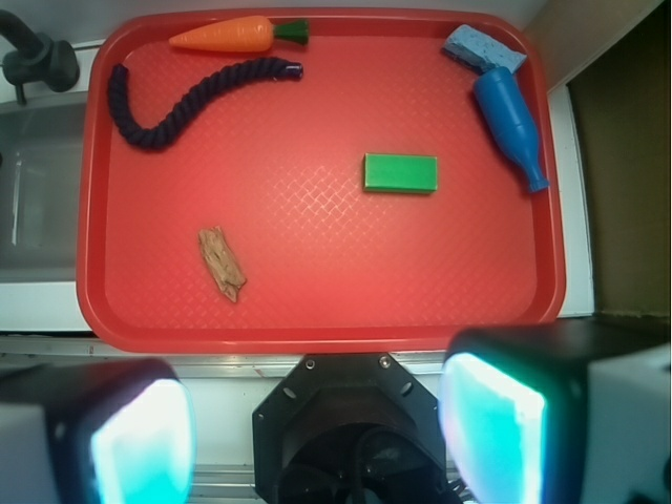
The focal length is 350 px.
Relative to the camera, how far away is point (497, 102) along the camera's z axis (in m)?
0.285

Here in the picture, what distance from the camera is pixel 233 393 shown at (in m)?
0.289

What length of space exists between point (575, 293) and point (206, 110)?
1.233 feet

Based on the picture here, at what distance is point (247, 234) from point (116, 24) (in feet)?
0.806

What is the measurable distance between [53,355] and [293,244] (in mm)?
238

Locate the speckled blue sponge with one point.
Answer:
(482,47)

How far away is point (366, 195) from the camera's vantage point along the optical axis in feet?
0.996

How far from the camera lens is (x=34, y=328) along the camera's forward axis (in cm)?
29.4

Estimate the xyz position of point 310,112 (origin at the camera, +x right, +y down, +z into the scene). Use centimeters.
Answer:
(-0.8, -13.0, 31.0)

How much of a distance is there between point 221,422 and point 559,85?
0.413m

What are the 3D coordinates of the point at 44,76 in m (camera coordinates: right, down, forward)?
(-0.255, -0.168, 0.294)

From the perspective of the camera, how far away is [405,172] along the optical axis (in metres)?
0.289

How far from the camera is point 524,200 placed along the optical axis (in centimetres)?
30.6

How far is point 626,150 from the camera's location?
264 mm

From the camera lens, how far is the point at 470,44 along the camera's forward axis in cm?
29.5
